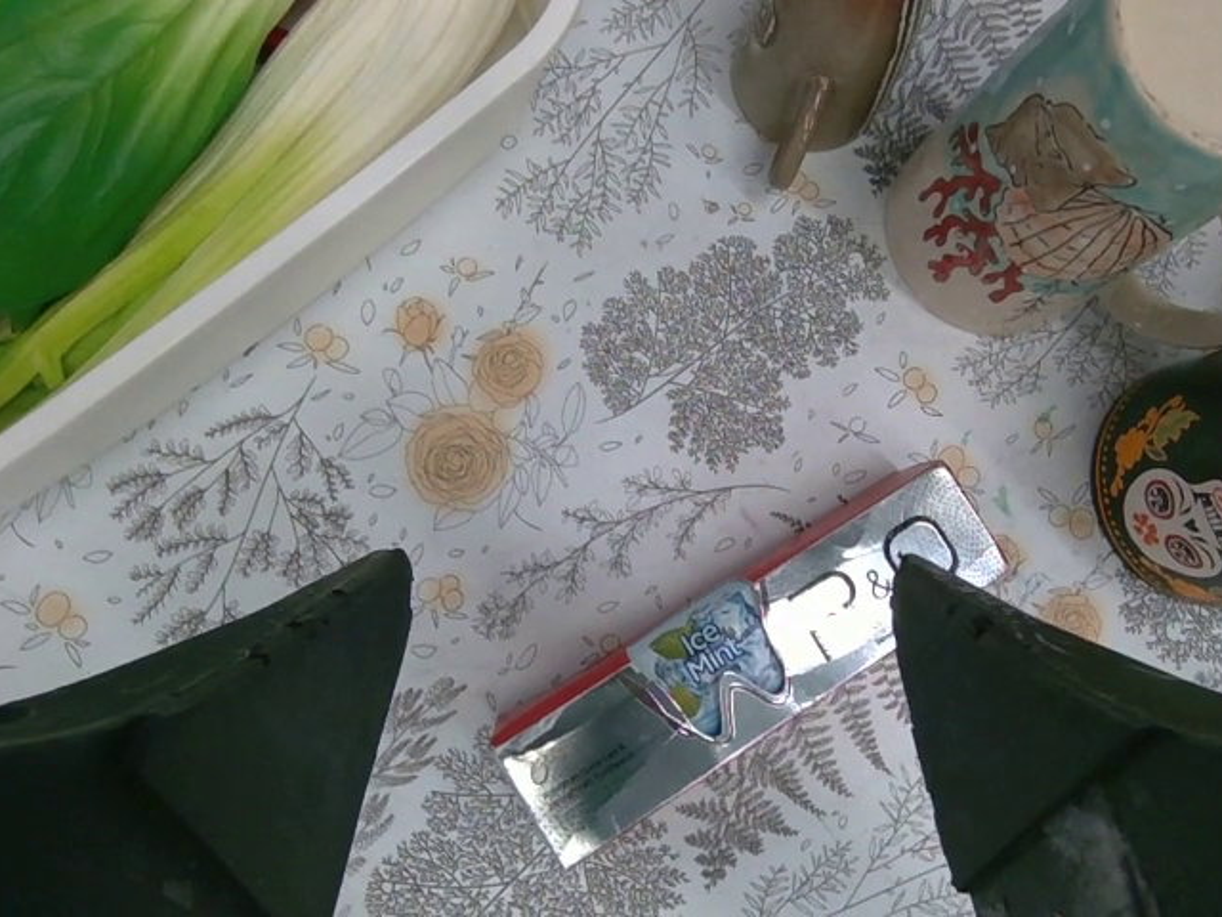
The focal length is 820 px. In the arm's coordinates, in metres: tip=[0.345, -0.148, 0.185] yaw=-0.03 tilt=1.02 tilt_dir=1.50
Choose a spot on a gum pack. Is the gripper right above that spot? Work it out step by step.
Gum pack: at (741, 660)
Going straight down, the gripper lands at: (617, 580)
Error right in the picture: about 0.042 m
Error up in the picture: about -0.027 m
Picture right, in the arm's axes = (cos(yaw), sin(yaw)) = (cos(-0.03), sin(-0.03)) = (1.000, -0.030)
Picture up, in the arm's axes = (-sin(yaw), cos(yaw)) = (0.030, 1.000)
Move = error right * picture right + error up * picture up = 0.042 * (1.000, -0.030) + (-0.027) * (0.030, 1.000) = (0.041, -0.028) m
Goal = tip + move = (0.345, -0.148) + (0.041, -0.028) = (0.386, -0.176) m
Length of the move = sqrt(0.041^2 + (-0.028)^2) = 0.050 m
Lined up (within 0.02 m)? 0.050 >= 0.02, so no
